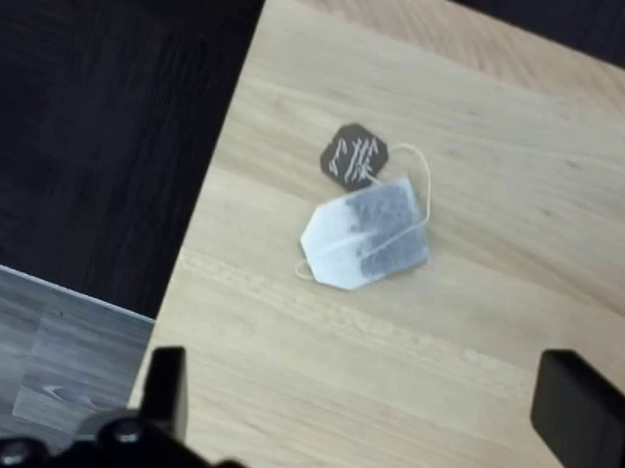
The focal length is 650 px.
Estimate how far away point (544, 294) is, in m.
0.326
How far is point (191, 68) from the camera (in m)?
1.121
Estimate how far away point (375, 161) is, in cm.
31.3
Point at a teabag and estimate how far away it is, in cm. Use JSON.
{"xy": [365, 232], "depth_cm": 31.6}
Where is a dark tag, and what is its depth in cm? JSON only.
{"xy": [353, 159], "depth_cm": 31.3}
